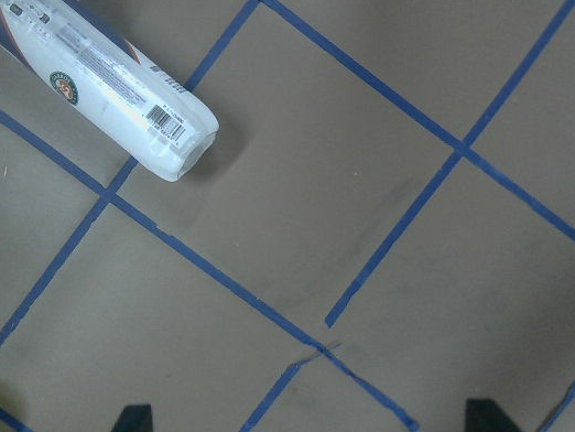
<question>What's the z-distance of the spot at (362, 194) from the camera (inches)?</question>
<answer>about 19.4 inches</answer>
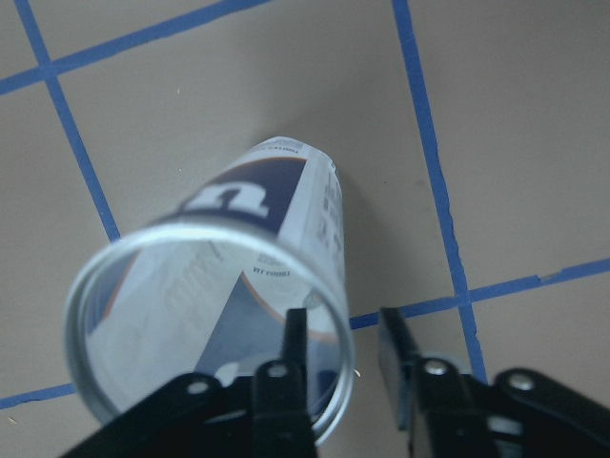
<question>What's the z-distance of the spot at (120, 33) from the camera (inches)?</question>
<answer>about 11.8 inches</answer>
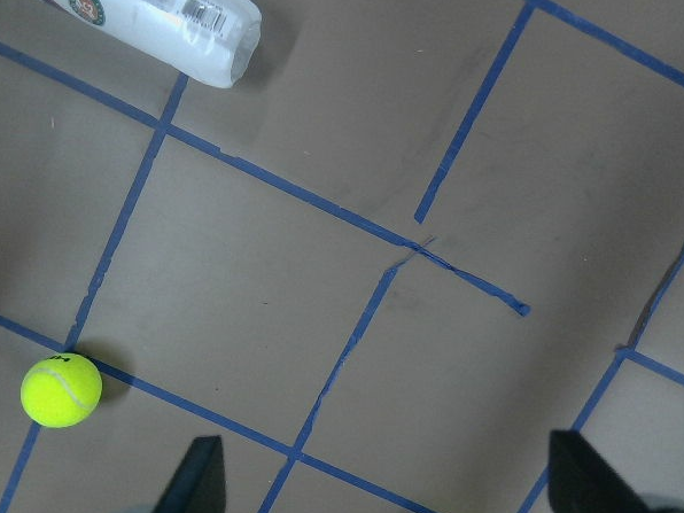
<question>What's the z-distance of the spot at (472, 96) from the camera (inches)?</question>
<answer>about 18.4 inches</answer>
